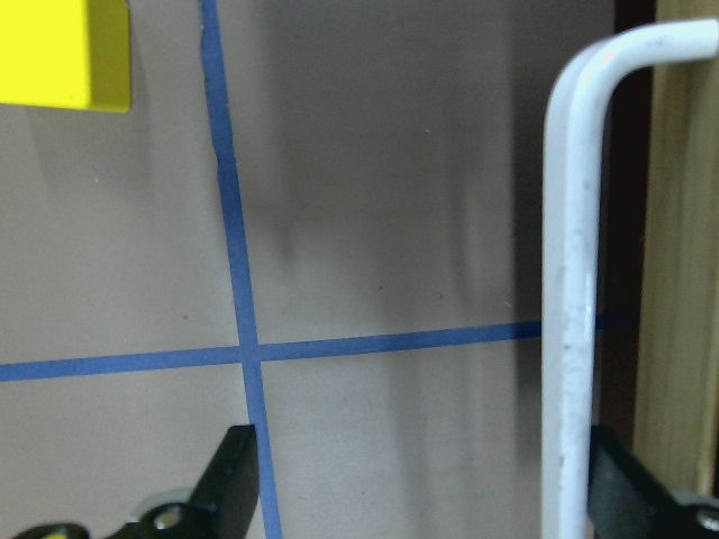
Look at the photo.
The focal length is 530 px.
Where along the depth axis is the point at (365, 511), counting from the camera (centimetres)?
33.3 centimetres.

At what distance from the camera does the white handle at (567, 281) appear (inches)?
5.1 inches.

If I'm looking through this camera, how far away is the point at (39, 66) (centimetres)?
19.9 centimetres.

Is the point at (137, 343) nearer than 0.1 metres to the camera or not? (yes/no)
No.

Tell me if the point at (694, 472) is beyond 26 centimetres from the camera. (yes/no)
No.

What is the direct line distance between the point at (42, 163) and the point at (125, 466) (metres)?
0.175 metres.

